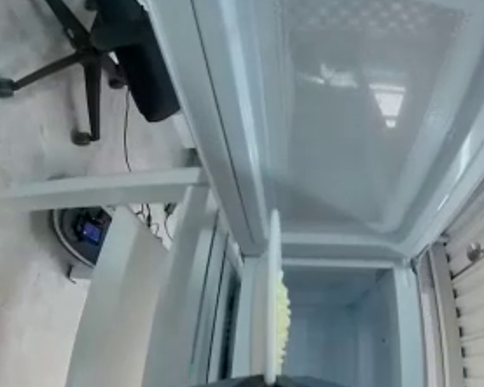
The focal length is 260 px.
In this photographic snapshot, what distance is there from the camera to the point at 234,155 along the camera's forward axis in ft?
0.652

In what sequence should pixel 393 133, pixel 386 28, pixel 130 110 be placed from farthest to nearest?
pixel 130 110 → pixel 393 133 → pixel 386 28

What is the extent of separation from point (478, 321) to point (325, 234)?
9.367 ft

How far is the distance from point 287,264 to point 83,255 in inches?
33.33

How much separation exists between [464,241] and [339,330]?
2810mm

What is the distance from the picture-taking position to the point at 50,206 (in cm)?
42.5

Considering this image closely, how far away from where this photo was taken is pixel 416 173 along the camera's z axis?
0.178 m

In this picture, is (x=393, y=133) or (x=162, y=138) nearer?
(x=393, y=133)

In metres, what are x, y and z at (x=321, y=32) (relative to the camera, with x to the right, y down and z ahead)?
(0.040, -0.087, 0.130)

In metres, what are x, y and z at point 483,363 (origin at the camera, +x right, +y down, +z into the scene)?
(2.211, 1.463, 1.489)

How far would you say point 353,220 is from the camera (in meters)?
0.237

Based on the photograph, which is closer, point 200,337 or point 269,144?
point 269,144

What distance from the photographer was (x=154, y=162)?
57.40 inches

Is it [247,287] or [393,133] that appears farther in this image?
[247,287]

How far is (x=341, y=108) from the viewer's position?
160mm

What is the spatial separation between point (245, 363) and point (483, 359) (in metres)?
2.837

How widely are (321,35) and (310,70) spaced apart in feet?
0.070

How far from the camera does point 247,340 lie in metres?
0.265

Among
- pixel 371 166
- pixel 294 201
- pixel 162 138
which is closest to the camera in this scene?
pixel 371 166

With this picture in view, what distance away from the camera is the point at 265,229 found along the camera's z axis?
26.9 centimetres

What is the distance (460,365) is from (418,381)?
9.830 feet

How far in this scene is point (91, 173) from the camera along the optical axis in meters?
1.003

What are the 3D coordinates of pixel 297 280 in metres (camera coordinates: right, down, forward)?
(0.077, 0.119, 0.343)
